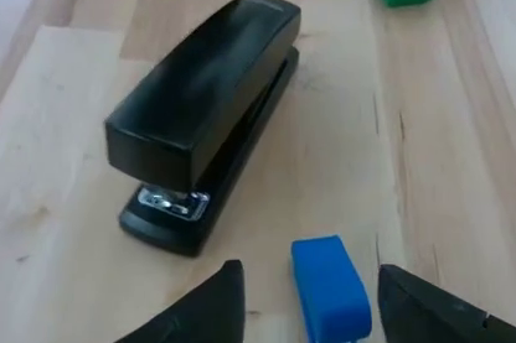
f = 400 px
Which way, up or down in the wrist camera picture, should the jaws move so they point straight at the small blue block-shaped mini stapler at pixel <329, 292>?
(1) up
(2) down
(2) down
